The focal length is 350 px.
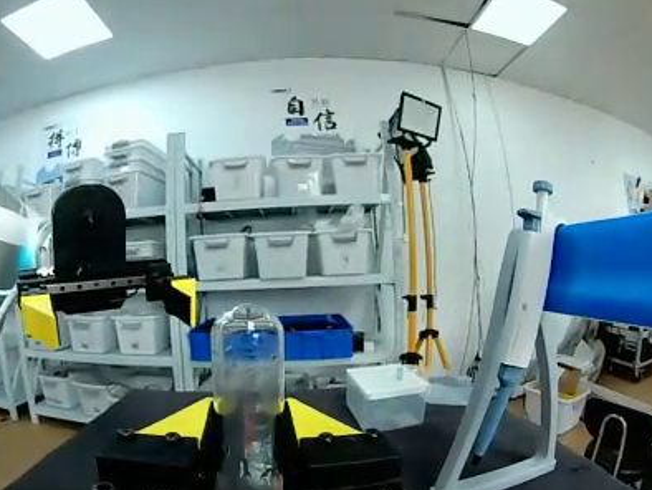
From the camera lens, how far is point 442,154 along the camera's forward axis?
253.7 centimetres

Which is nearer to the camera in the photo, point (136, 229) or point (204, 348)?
point (204, 348)

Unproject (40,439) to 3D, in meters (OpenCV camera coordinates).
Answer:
(-1.644, 1.158, 1.305)

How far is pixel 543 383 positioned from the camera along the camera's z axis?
29.8 centimetres

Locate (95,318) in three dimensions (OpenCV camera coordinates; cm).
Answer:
(-130.4, 41.0, 164.3)

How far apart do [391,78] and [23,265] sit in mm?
2780

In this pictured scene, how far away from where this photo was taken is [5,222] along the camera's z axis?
0.279 metres

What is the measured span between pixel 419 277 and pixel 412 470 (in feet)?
6.762

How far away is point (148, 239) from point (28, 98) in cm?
188.2

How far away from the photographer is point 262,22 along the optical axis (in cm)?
199.5

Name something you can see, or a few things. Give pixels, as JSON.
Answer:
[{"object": "clear test tube", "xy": [249, 384]}]

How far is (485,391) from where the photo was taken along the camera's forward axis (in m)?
0.279

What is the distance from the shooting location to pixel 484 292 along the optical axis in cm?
247.8

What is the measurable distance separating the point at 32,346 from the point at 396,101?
10.256 feet

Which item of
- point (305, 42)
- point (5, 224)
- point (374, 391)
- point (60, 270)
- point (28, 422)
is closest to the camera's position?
point (60, 270)

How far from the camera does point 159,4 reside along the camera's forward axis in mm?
1594

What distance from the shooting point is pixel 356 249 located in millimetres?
1782

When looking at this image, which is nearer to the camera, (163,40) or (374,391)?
(374,391)
